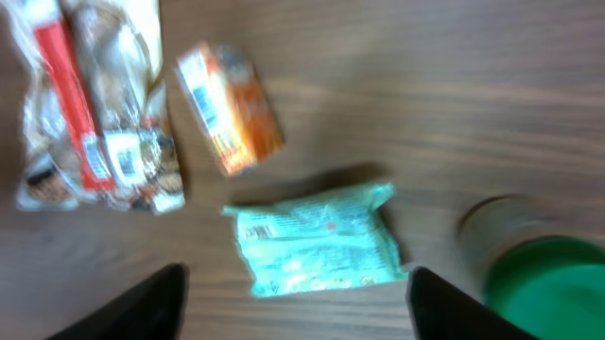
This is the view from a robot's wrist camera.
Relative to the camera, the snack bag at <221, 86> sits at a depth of 7 in.
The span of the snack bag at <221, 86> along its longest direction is 3 in.
